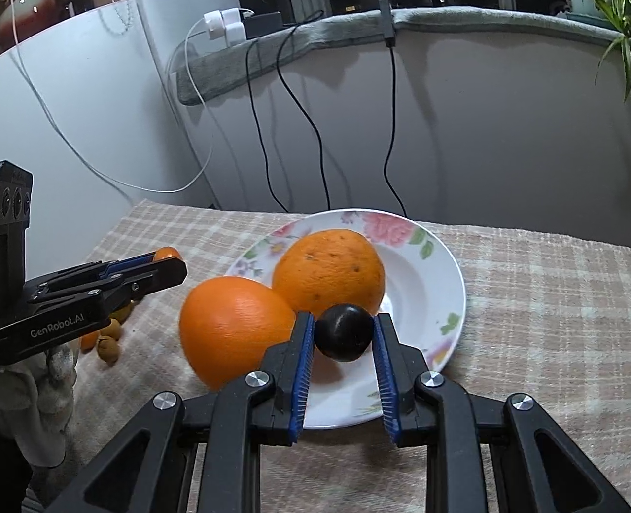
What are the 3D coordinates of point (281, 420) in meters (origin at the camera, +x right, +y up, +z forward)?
(-0.009, -0.042, 0.070)

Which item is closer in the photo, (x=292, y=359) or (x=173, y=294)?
(x=292, y=359)

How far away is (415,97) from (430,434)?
1.288 ft

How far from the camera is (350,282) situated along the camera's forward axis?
0.170 metres

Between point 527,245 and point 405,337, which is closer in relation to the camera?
point 405,337

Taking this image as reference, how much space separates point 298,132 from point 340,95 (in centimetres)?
10.2

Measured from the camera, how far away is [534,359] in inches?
5.96

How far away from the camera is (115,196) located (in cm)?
46.0

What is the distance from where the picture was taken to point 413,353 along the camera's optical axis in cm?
9.2

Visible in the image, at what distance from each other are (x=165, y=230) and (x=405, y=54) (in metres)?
0.395

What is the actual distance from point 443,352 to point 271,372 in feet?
0.333

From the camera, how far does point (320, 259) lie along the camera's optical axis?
0.177 m

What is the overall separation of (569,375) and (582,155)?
1.057ft

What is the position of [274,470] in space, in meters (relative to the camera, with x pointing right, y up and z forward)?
(-0.027, -0.128, 0.148)

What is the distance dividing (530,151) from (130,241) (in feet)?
1.916

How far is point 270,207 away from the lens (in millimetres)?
618

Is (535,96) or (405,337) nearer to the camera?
(405,337)

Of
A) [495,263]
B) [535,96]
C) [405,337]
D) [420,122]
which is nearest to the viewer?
[405,337]

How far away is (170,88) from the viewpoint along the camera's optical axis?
48.8 cm

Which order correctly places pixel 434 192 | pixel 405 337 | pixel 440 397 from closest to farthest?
1. pixel 440 397
2. pixel 405 337
3. pixel 434 192

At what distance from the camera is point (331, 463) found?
14.6 cm

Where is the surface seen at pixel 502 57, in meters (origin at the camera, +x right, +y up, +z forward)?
(0.217, 0.236, 0.251)

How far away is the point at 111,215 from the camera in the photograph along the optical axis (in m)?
0.458
